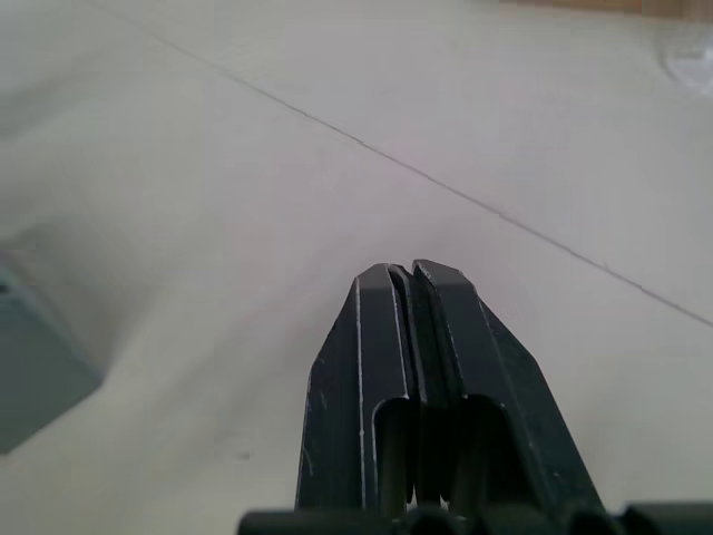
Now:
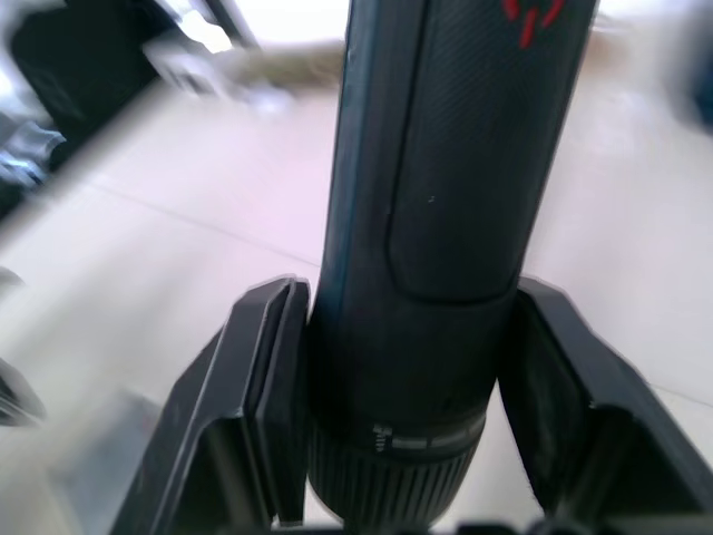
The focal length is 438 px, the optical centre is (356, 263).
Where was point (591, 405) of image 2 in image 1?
on the gripper
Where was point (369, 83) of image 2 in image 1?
moved
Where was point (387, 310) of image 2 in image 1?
moved
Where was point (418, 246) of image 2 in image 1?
moved
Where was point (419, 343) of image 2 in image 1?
moved
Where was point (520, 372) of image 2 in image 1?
on the gripper
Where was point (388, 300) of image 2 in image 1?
moved
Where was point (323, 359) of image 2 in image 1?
on the gripper
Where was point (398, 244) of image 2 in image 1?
moved
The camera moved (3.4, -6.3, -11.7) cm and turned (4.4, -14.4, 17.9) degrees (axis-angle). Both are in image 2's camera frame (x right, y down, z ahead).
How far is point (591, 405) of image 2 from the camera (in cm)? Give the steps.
Match in image 1: it moves with the camera, so can't triangulate
Depth by eye ≈ 5.8 cm
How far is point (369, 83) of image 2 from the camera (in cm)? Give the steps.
Match in image 1: it moved, so can't triangulate
Depth by eye ≈ 6.0 cm
